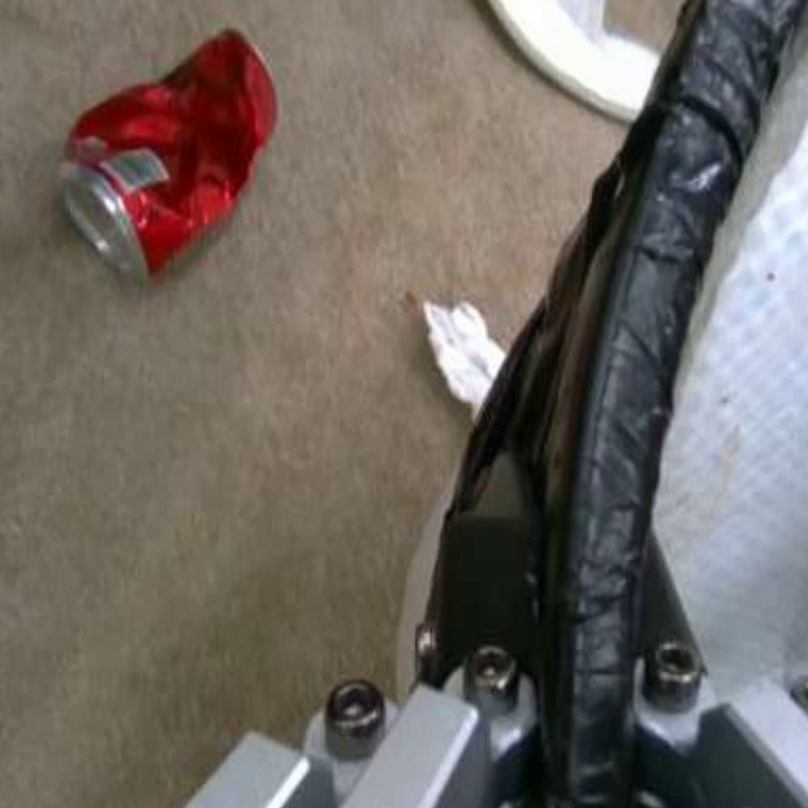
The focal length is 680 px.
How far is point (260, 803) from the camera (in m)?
0.074
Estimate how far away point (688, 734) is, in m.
0.088
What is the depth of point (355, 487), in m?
0.426
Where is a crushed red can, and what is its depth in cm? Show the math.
Location: (166, 155)
Opposite edges: (77, 228), (269, 73)
Span in pixels = sqrt((269 - 77)**2 + (228 - 73)**2) = 247 px
Physical span ~ 12.9 cm
Distance = focal length * physical span / span in pixels = 680 * 12.9 / 247 = 35.5 cm
